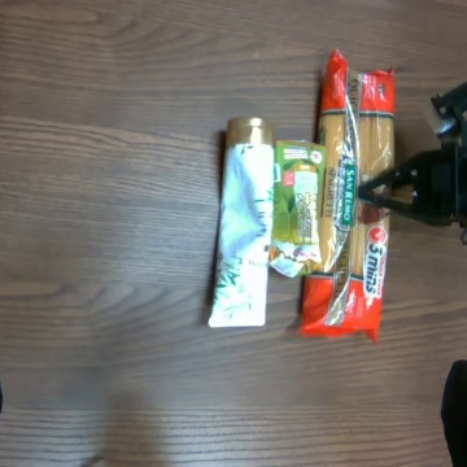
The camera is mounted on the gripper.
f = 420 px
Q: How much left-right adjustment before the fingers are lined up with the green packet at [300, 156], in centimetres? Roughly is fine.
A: 9 centimetres right to line up with the green packet at [300, 156].
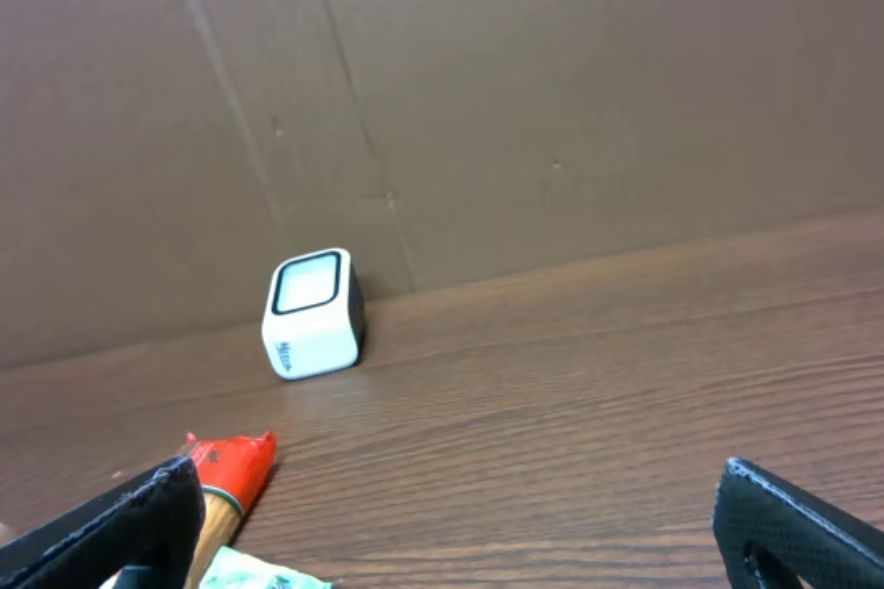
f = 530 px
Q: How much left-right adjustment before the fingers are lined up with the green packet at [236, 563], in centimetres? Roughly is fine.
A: 13 centimetres left to line up with the green packet at [236, 563].
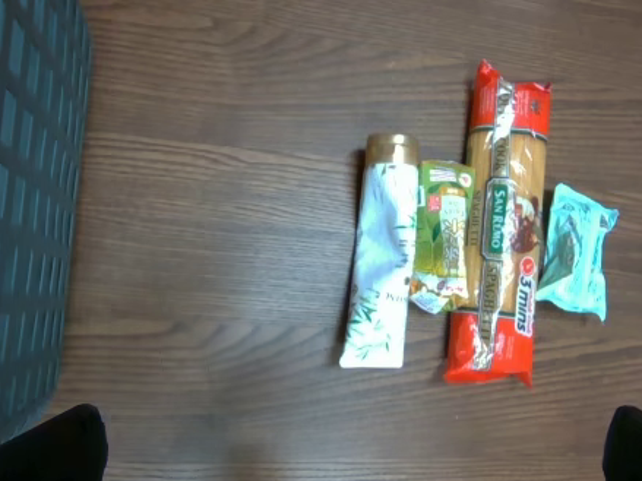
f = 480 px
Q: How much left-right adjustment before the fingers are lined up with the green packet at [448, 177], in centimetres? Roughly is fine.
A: 9 centimetres right to line up with the green packet at [448, 177].
